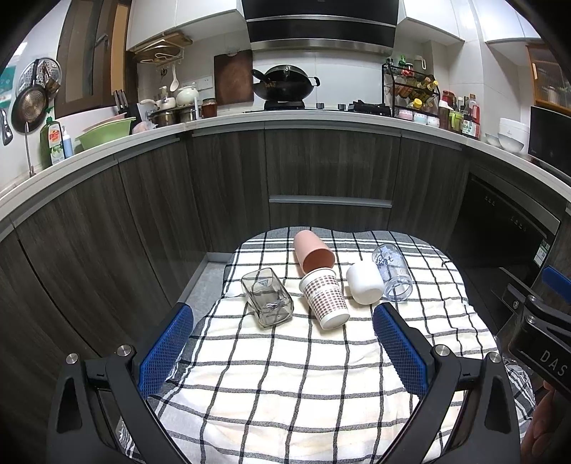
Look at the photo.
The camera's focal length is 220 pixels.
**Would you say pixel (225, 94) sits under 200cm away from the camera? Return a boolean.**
True

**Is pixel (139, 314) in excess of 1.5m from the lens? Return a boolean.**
False

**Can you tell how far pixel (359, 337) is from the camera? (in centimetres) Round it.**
Around 33cm.

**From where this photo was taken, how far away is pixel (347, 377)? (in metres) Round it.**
Around 0.27m.

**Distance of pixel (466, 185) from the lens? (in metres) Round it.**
Around 0.77m.

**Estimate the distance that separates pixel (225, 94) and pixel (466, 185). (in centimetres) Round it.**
Around 152cm.

